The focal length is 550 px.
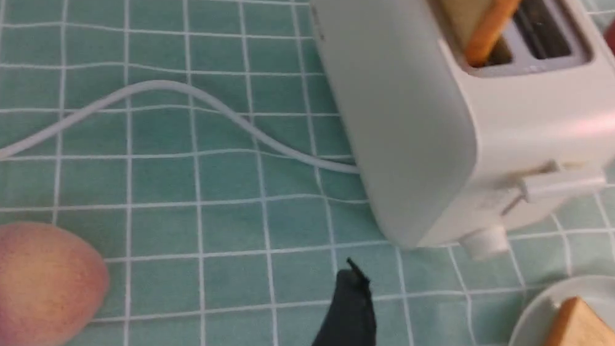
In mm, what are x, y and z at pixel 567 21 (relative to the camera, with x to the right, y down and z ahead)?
(152, -89, 325)

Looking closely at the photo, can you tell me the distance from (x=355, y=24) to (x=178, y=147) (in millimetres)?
159

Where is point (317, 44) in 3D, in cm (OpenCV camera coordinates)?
(0.9, -10.6, 46.0)

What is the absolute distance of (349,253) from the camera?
408 mm

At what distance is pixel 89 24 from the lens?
0.45m

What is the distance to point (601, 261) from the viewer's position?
1.462ft

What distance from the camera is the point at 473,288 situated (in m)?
0.41

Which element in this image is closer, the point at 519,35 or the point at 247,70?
the point at 519,35

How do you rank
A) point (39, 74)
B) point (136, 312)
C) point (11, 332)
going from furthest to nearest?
point (39, 74), point (136, 312), point (11, 332)

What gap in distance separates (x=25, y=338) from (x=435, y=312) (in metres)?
0.26

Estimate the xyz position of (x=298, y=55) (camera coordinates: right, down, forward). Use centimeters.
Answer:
(-0.8, -10.2, 47.8)

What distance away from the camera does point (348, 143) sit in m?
0.45

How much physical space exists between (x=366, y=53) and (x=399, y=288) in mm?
170

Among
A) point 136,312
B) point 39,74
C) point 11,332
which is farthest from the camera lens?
point 39,74

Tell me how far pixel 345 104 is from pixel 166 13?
0.578ft

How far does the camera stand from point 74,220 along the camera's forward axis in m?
0.38

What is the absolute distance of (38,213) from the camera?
1.250 feet

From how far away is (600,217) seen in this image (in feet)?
1.52

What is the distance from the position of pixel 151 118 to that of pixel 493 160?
0.26m

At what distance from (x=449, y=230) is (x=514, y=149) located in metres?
0.09

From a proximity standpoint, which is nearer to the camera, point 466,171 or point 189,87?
point 466,171

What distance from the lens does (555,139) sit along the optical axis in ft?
0.97

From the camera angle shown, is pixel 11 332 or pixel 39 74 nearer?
pixel 11 332
